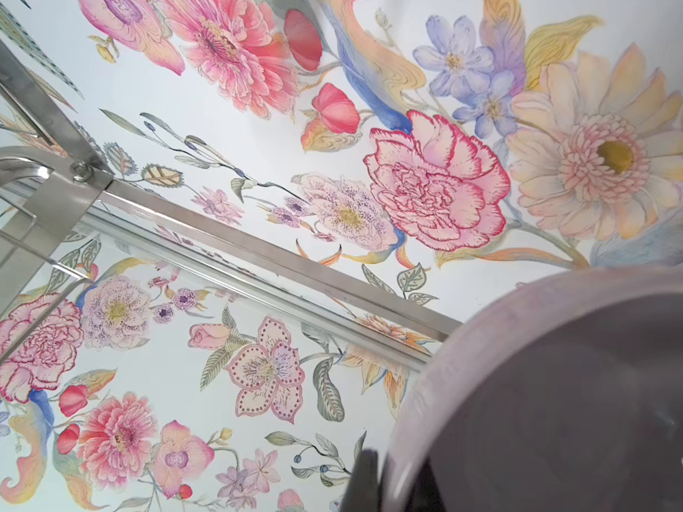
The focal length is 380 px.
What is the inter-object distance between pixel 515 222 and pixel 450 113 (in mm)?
107

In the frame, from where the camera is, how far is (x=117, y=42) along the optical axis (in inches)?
13.54

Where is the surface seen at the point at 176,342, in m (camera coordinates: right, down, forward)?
(-0.291, 0.146, 0.724)

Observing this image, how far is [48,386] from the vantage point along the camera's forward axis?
69.3 cm

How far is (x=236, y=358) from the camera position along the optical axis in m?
0.719

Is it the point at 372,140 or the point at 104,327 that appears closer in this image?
the point at 372,140

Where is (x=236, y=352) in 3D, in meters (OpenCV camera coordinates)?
(-0.188, 0.165, 0.722)

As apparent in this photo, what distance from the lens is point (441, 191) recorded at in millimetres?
307

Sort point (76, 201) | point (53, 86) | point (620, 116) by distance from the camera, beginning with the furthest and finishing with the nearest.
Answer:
1. point (53, 86)
2. point (76, 201)
3. point (620, 116)

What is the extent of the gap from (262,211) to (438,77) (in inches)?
12.46

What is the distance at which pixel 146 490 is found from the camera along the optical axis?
2.110 feet

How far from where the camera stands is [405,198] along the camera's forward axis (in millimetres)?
339

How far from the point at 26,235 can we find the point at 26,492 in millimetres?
636

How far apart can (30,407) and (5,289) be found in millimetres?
621

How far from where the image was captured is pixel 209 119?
0.379 m

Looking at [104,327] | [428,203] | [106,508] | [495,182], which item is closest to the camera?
[495,182]

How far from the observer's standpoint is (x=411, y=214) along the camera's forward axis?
357 millimetres

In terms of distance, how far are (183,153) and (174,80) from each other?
115 millimetres

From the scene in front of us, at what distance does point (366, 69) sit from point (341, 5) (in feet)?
0.126

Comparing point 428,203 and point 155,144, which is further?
point 155,144

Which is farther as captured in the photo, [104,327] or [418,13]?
[104,327]

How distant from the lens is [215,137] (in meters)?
0.399

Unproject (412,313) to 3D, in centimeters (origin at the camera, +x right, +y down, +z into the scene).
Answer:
(4.1, 3.1, 21.2)
